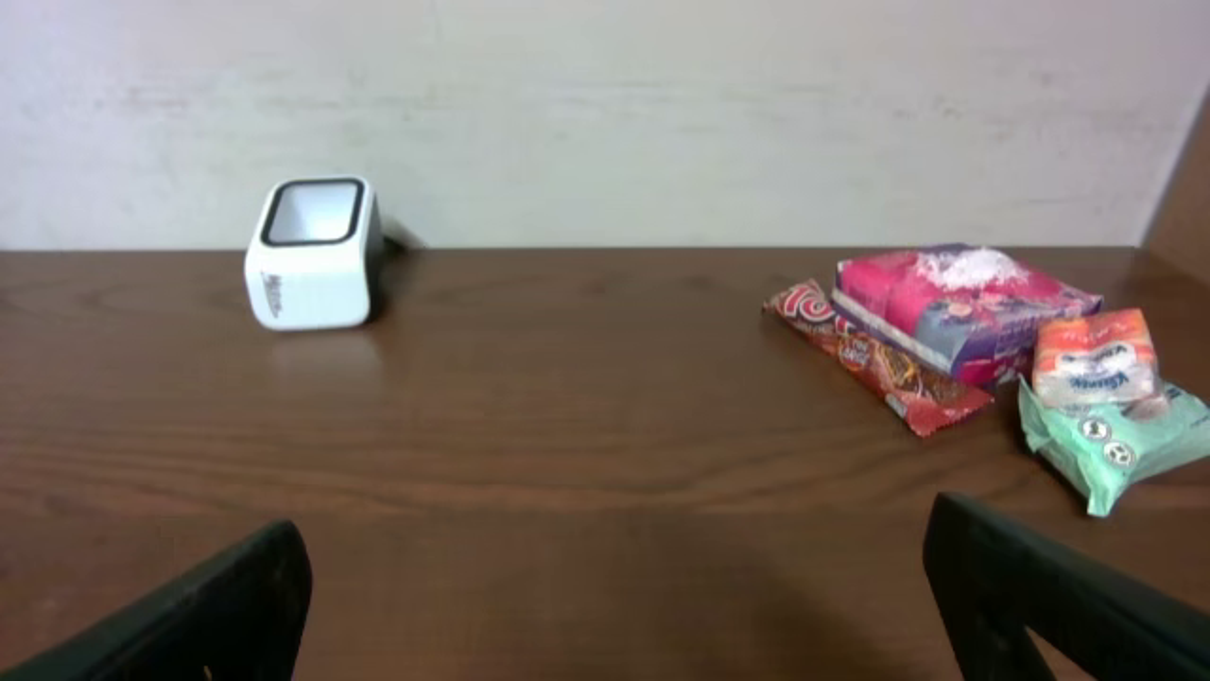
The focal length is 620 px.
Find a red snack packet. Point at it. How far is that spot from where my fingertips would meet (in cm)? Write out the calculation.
Where the fingertips would meet: at (598, 563), depth ~ 9.5 cm
Red snack packet: at (931, 400), depth ~ 37.3 cm
Forward = object depth - fingertip depth = 37.3 - 9.5 = 27.8 cm
Right of the fingertips ~ 20.3 cm
Down from the fingertips ~ 0.3 cm
Straight-line distance = sqrt(forward**2 + right**2 + down**2) = sqrt(27.8**2 + 20.3**2 + 0.3**2) = 34.4 cm
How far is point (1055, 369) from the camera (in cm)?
34.1
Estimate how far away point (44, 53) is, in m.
0.522
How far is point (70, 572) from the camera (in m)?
0.289
